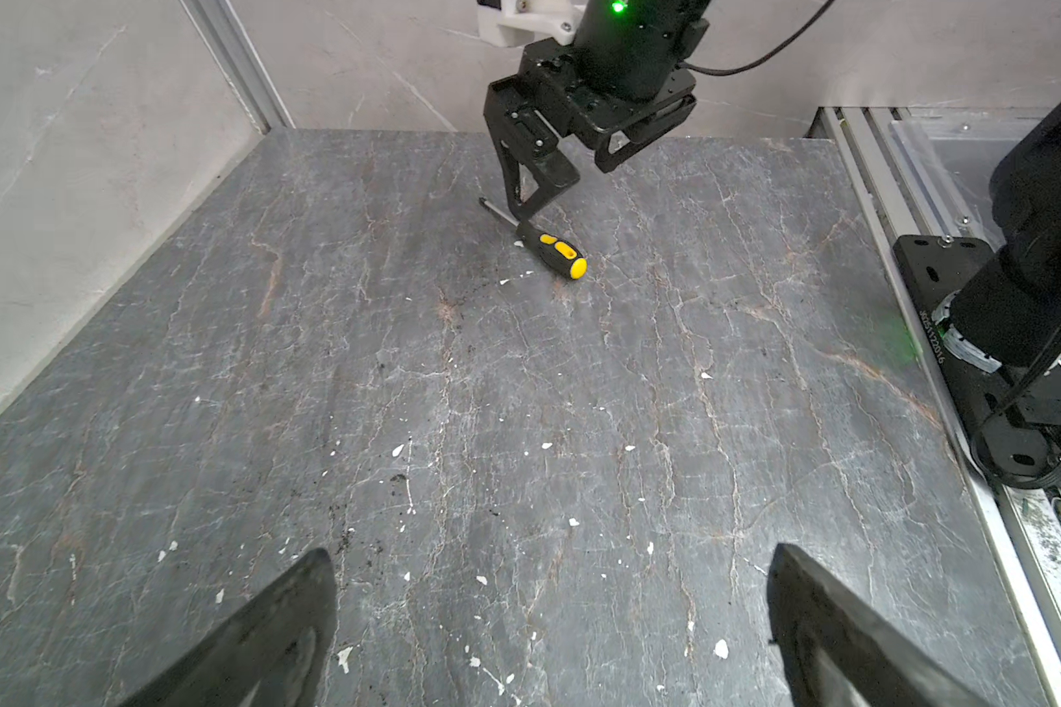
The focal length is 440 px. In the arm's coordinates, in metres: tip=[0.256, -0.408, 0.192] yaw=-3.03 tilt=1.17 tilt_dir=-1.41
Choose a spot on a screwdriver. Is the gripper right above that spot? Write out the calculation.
Screwdriver: at (563, 259)
Spot straight below the gripper: (589, 670)
Gap right in the picture: about -0.002 m
Gap up in the picture: about 0.275 m
Picture right, in the arm's axes = (cos(yaw), sin(yaw)) = (cos(-3.03), sin(-3.03)) = (-0.994, -0.111)
Picture up, in the arm's axes = (-sin(yaw), cos(yaw)) = (0.111, -0.994)
Move = gap right * picture right + gap up * picture up = -0.002 * (-0.994, -0.111) + 0.275 * (0.111, -0.994) = (0.033, -0.273) m
Target = tip + move = (0.256, -0.408) + (0.033, -0.273) = (0.289, -0.681) m
Distance to move = sqrt(0.033^2 + (-0.273)^2) = 0.275 m
Lined up (within 0.02 m)? 0.275 >= 0.02, so no
